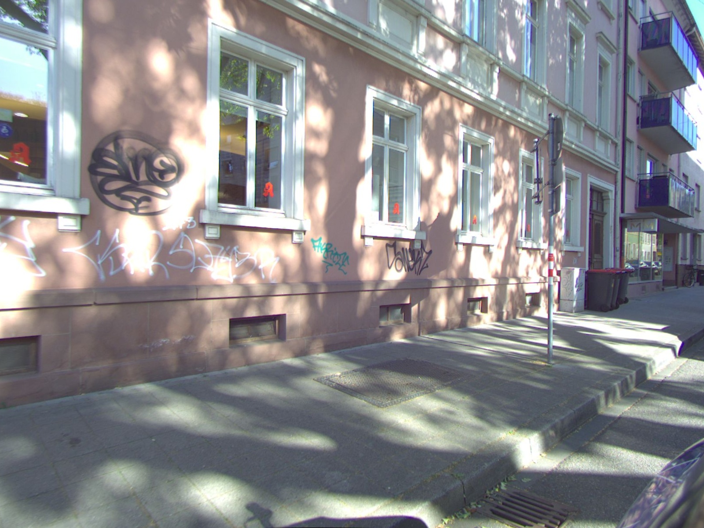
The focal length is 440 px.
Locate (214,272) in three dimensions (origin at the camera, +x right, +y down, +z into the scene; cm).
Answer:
(-150, 9, 464)

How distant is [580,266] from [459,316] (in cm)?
507

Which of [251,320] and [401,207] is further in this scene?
[401,207]

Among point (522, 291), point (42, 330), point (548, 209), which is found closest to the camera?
point (42, 330)

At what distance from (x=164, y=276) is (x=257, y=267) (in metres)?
1.11

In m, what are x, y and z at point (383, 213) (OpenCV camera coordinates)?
(0.49, -0.77, 6.95)

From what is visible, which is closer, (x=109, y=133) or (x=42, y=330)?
(x=42, y=330)

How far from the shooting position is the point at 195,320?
14.5 feet

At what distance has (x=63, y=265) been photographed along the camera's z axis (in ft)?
11.8

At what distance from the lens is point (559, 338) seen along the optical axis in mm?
7495

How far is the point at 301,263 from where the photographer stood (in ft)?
18.0

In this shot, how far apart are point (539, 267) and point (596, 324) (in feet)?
6.18

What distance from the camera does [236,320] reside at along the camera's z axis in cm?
498

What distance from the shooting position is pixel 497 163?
9.10 m

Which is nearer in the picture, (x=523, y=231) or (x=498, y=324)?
(x=498, y=324)

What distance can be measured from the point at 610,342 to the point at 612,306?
5010mm

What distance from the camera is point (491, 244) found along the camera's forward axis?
899cm

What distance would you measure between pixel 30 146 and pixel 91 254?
1.01 m

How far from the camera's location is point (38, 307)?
3432 millimetres

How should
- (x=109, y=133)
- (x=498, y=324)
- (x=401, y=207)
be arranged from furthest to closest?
(x=498, y=324), (x=401, y=207), (x=109, y=133)

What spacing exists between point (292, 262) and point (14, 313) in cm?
289

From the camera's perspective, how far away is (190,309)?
4.35 metres

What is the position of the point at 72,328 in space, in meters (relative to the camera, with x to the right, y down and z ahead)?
(-2.41, 0.53, 3.61)
